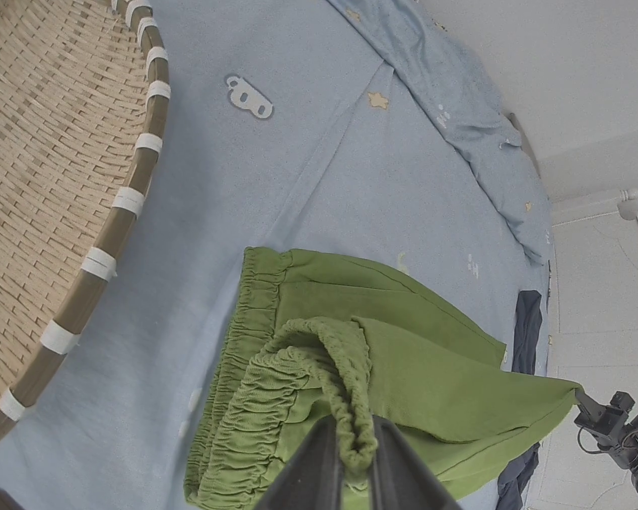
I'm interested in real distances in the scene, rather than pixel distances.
distance the spot at <542, 235> and the spot at <253, 138> About 83 cm.
For this image, determine the depth of the spot at <542, 235>. I'd say 62 cm.
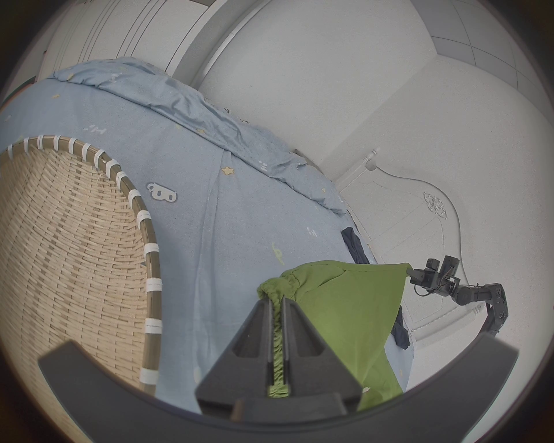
distance the spot at <382, 234> and the spot at <356, 206> About 33 cm.
For this image, determine the depth of the spot at <362, 164>. I'd say 119 cm.
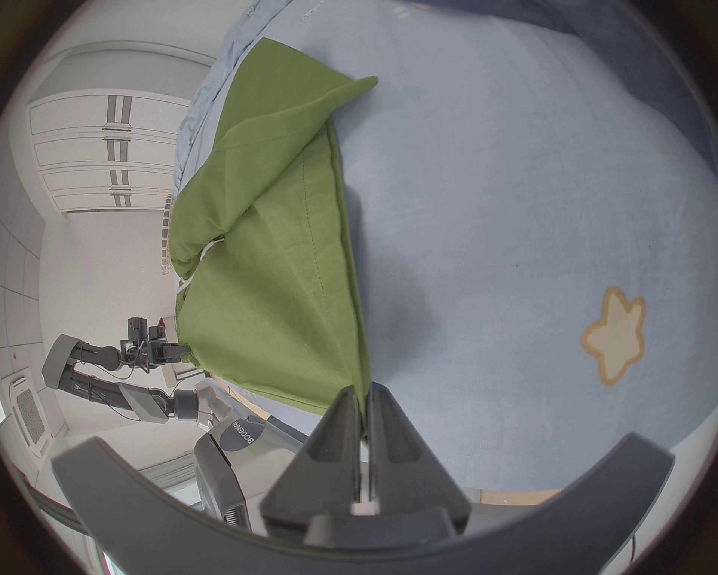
distance the spot at <331, 169> and the spot at <479, 364> About 13 cm.
For this image, determine the depth of the spot at <260, 426>. I'd say 22 cm.
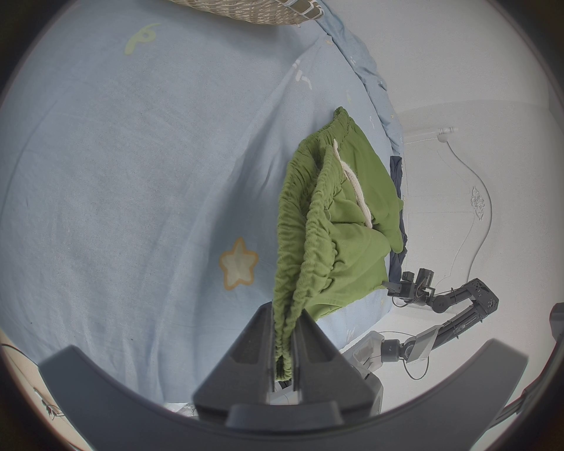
distance the spot at <377, 341> and the spot at <352, 319> About 29 cm.
For this image, determine the depth of the spot at <172, 172>. I'd say 8 cm.
